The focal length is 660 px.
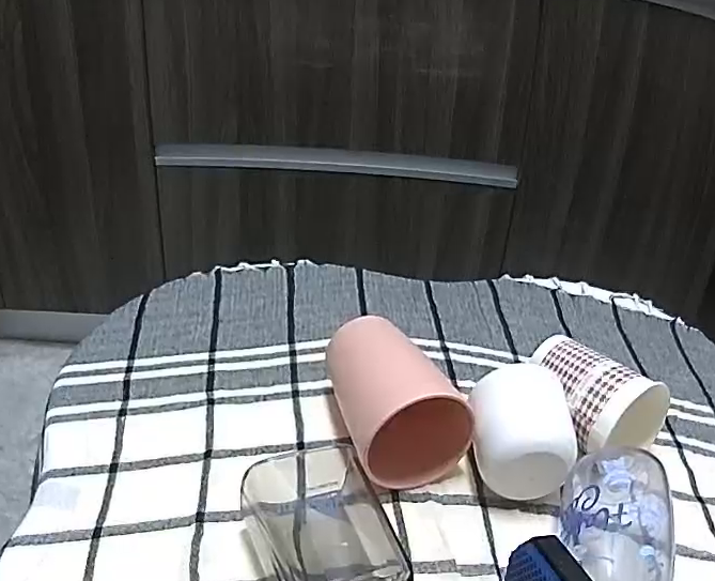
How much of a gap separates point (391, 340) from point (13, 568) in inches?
10.92

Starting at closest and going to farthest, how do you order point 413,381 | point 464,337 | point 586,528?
point 586,528 < point 413,381 < point 464,337

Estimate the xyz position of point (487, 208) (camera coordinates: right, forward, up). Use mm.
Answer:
(220, 1080, 138)

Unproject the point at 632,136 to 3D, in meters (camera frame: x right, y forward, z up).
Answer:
(0.463, 1.008, 0.259)

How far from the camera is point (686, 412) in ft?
1.61

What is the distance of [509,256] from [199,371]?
76.0cm

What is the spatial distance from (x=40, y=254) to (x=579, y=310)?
0.95 metres

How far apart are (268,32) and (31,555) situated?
814mm

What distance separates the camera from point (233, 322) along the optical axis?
1.761 feet

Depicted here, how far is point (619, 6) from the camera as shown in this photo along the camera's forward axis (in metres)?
0.90

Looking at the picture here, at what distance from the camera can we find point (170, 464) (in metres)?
0.40

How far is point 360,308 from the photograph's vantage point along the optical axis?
22.42 inches

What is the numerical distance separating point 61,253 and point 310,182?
478 millimetres

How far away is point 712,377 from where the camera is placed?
53.3 cm

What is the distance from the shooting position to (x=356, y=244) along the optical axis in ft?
3.66

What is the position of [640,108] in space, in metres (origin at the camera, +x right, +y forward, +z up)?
(0.473, 0.983, 0.301)

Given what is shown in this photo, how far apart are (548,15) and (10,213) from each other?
0.97 metres

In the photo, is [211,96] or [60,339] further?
[60,339]

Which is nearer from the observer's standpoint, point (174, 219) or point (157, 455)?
point (157, 455)

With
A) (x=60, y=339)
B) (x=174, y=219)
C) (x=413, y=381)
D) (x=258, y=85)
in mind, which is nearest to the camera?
(x=413, y=381)

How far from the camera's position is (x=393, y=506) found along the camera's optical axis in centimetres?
39.0

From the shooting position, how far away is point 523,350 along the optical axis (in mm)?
538

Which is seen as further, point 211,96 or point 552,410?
point 211,96
